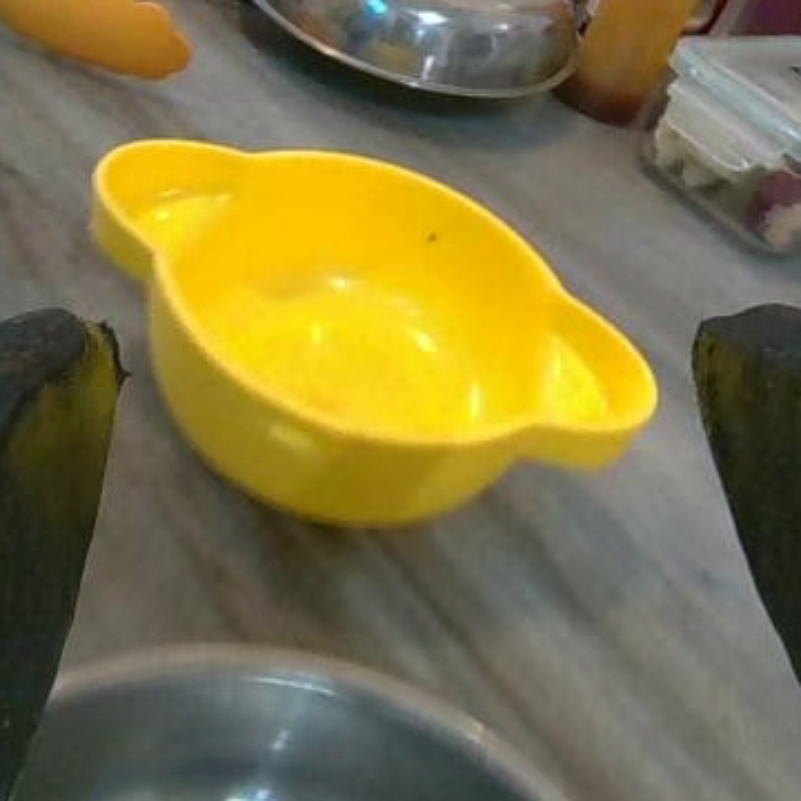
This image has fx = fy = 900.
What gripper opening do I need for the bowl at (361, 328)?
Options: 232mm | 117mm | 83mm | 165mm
117mm

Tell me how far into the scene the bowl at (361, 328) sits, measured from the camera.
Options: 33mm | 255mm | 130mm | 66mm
255mm

